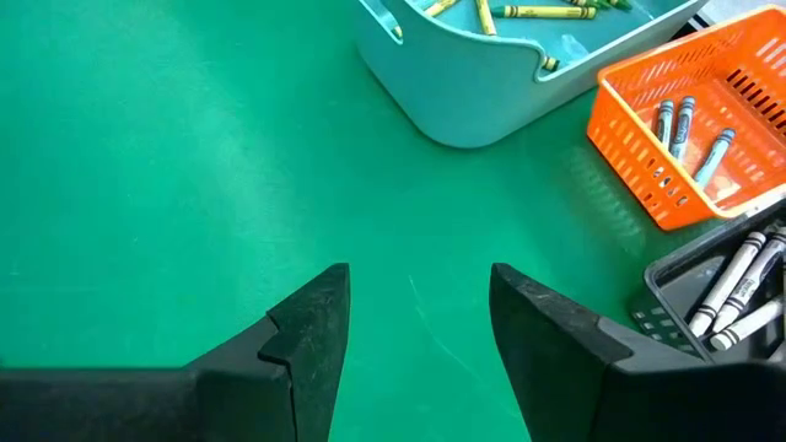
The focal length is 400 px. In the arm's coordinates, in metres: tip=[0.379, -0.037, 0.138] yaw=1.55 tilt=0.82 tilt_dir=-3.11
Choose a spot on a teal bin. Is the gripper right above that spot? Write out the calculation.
Teal bin: at (470, 86)
Going straight down, the gripper lands at: (422, 355)
Gap right in the picture ≈ 0.029 m
Gap up in the picture ≈ 0.127 m
Picture right, in the arm's axes = (cos(yaw), sin(yaw)) = (cos(1.55), sin(1.55)) = (0.021, 1.000)
Picture up, in the arm's axes = (-sin(yaw), cos(yaw)) = (-1.000, 0.021)
Move = gap right · picture right + gap up · picture up = 0.029 · (0.021, 1.000) + 0.127 · (-1.000, 0.021) = (-0.126, 0.032) m
Target = tip + move = (0.379, -0.037) + (-0.126, 0.032) = (0.253, -0.005) m
Distance to move = √((-0.126)² + 0.032²) = 0.130 m
Lined up (within 0.02 m)? 0.130 ≥ 0.02, so no
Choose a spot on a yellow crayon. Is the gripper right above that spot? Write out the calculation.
Yellow crayon: at (486, 22)
Going straight down, the gripper lands at: (422, 355)
Gap right in the picture ≈ 0.063 m
Gap up in the picture ≈ 0.260 m
Picture right, in the arm's axes = (cos(yaw), sin(yaw)) = (cos(1.55), sin(1.55)) = (0.021, 1.000)
Picture up, in the arm's axes = (-sin(yaw), cos(yaw)) = (-1.000, 0.021)
Move = gap right · picture right + gap up · picture up = 0.063 · (0.021, 1.000) + 0.260 · (-1.000, 0.021) = (-0.259, 0.068) m
Target = tip + move = (0.379, -0.037) + (-0.259, 0.068) = (0.120, 0.031) m
Distance to move = √((-0.259)² + 0.068²) = 0.268 m
Lined up (within 0.02 m)? 0.268 ≥ 0.02, so no
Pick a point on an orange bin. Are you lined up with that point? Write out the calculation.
Orange bin: at (721, 65)
Going straight down, the gripper lands at: (422, 355)
Gap right in the picture ≈ 0.236 m
Gap up in the picture ≈ 0.207 m
Picture right, in the arm's axes = (cos(yaw), sin(yaw)) = (cos(1.55), sin(1.55)) = (0.021, 1.000)
Picture up, in the arm's axes = (-sin(yaw), cos(yaw)) = (-1.000, 0.021)
Move = gap right · picture right + gap up · picture up = 0.236 · (0.021, 1.000) + 0.207 · (-1.000, 0.021) = (-0.202, 0.240) m
Target = tip + move = (0.379, -0.037) + (-0.202, 0.240) = (0.177, 0.203) m
Distance to move = √((-0.202)² + 0.240²) = 0.314 m
Lined up (within 0.02 m)? 0.314 ≥ 0.02, so no
